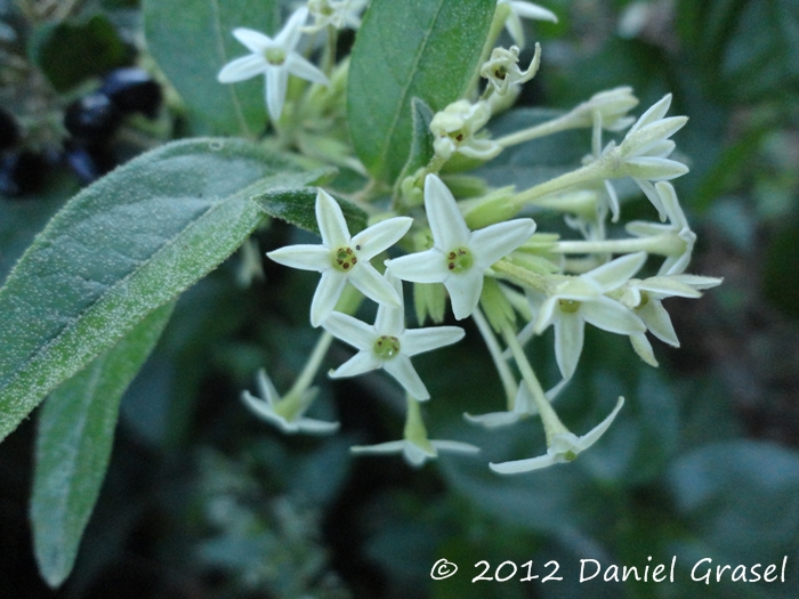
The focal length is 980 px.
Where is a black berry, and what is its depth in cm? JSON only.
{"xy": [132, 91], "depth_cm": 12.6}
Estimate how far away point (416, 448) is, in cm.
11.1
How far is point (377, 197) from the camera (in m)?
0.112
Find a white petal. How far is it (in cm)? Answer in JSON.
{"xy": [444, 216], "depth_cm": 9.1}
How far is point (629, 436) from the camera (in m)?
0.162
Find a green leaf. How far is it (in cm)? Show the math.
Position in the image: (81, 446)
Edges: (42, 576), (170, 302)
Span in pixels = sqrt((170 - 42)^2 + (576 - 302)^2) = 302 px
Actual span: about 3.4 cm
Distance from the camera = focal length * actual span / span in pixels = 980 * 3.4 / 302 = 11.0 cm
